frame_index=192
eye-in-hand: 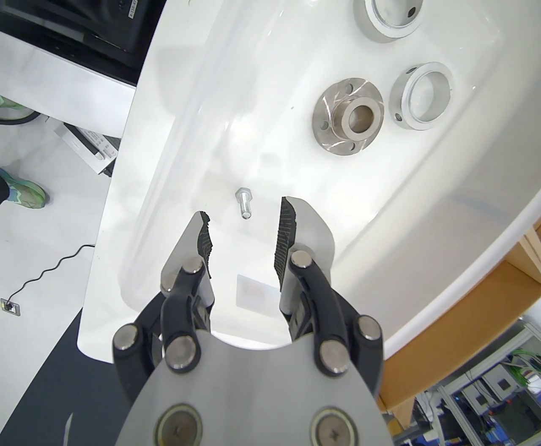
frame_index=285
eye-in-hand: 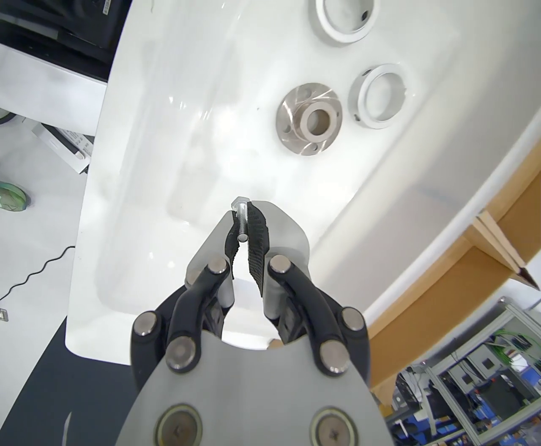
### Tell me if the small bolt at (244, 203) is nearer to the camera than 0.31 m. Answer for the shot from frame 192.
Yep

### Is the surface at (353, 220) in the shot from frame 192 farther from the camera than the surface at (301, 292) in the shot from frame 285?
Yep

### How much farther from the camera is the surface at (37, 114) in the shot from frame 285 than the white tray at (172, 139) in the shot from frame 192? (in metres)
0.268 m

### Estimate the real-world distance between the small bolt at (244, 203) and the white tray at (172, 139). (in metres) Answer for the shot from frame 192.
0.076 m

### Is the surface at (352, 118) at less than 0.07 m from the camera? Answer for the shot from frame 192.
Nope

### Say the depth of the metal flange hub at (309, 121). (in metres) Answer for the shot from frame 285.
0.161 m

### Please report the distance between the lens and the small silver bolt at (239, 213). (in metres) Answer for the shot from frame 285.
0.127 m

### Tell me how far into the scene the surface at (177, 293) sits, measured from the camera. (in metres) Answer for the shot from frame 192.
0.076 m

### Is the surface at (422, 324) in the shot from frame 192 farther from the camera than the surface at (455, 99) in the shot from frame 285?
Nope

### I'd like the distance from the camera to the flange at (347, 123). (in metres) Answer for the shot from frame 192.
0.141 m

